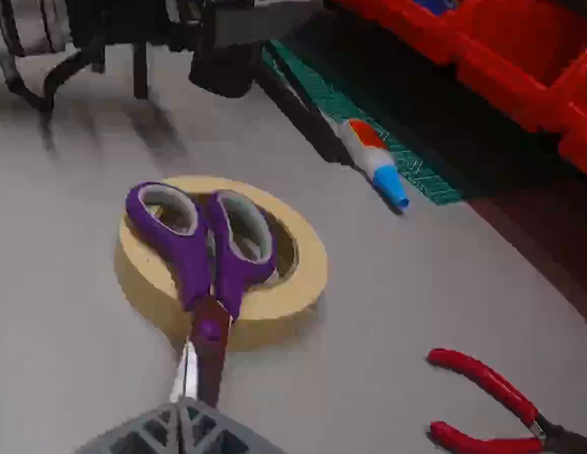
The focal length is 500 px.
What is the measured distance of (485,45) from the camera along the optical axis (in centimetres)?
42.0

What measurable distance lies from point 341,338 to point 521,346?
4.96 inches

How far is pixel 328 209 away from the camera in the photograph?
0.369m

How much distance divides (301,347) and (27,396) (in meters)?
0.136

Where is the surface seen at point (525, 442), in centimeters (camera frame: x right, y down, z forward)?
(11.8, 10.4, 24.6)

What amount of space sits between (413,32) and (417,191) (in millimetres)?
140

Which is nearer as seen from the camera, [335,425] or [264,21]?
[335,425]

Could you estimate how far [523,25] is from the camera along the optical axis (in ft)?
1.412

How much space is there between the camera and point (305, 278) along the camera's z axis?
0.263m

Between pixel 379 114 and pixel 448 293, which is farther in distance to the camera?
pixel 379 114

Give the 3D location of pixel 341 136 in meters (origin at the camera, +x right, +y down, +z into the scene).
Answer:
(0.043, -0.079, 0.449)

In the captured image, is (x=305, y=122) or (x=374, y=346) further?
(x=305, y=122)

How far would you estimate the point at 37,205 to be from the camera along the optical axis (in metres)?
0.272

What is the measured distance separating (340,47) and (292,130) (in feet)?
0.987

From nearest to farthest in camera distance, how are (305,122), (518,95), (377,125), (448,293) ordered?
(448,293) → (518,95) → (305,122) → (377,125)

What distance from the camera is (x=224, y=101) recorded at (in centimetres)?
45.9

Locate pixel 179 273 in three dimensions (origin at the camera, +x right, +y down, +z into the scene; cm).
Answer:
(-5.2, 2.1, 22.9)

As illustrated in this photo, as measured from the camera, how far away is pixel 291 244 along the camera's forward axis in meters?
0.284

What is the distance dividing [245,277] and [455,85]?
0.574 metres

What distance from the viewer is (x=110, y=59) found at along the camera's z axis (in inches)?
18.25

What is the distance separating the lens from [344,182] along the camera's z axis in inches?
16.03

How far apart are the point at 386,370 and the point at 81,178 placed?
0.717 feet

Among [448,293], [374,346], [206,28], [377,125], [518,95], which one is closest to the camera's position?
[374,346]
